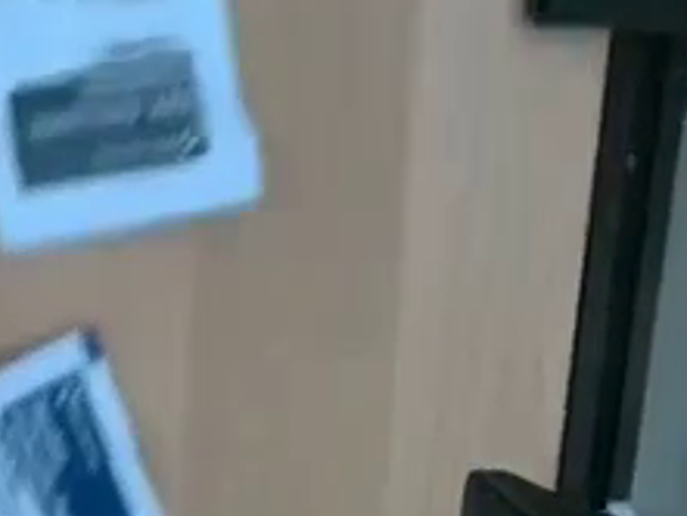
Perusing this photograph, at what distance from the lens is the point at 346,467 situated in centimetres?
22.3

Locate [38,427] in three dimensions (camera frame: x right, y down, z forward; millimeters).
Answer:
(-60, 33, 191)

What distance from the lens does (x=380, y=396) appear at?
22.3 centimetres

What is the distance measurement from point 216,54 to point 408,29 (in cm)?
4.0

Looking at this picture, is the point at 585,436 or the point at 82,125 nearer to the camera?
the point at 82,125

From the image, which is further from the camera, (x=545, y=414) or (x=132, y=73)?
(x=545, y=414)

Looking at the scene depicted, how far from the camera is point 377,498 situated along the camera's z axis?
0.747 ft

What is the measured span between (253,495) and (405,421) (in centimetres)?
3.7

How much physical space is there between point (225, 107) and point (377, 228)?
1.65 inches

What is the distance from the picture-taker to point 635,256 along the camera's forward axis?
242 mm

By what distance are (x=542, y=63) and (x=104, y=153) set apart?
93 mm

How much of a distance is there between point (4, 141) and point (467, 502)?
111 millimetres

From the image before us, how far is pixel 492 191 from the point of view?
8.83 inches

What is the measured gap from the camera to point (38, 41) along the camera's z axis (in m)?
0.18

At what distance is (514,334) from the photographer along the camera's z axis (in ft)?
0.77

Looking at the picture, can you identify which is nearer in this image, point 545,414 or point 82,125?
point 82,125

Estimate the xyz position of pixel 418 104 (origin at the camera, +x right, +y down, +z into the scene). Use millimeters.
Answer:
(13, -30, 213)

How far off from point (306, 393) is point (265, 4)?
0.260 feet

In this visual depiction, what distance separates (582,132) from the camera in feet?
0.76

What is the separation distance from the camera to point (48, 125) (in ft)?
0.59

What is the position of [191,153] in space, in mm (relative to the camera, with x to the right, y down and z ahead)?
(-29, -20, 194)
